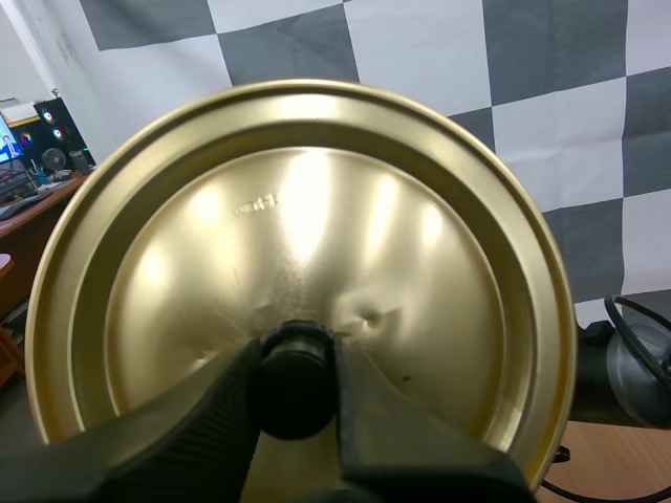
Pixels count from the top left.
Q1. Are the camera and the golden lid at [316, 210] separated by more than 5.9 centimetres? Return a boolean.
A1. True

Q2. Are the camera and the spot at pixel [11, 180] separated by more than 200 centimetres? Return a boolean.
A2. True

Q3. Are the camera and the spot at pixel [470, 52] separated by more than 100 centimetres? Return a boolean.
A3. False

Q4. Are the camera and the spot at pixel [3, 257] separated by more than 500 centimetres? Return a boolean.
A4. False

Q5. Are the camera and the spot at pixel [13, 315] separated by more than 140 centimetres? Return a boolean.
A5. True

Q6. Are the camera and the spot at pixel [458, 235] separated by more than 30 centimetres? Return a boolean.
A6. False

